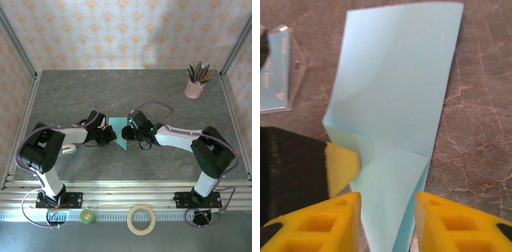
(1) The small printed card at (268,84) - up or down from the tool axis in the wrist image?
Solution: up
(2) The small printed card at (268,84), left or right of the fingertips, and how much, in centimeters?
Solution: left 13 centimeters
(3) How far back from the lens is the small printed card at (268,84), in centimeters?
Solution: 21 centimeters
